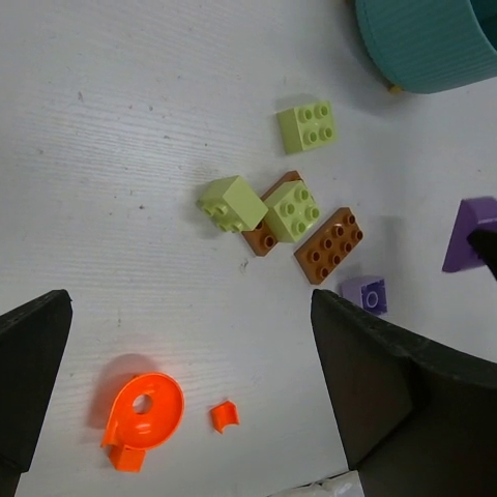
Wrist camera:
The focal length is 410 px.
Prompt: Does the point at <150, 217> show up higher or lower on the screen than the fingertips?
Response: higher

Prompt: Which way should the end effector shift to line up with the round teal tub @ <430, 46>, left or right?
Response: right

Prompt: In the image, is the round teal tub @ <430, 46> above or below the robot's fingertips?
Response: above

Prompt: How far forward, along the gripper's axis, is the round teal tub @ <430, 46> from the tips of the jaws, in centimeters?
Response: 21.4 centimeters

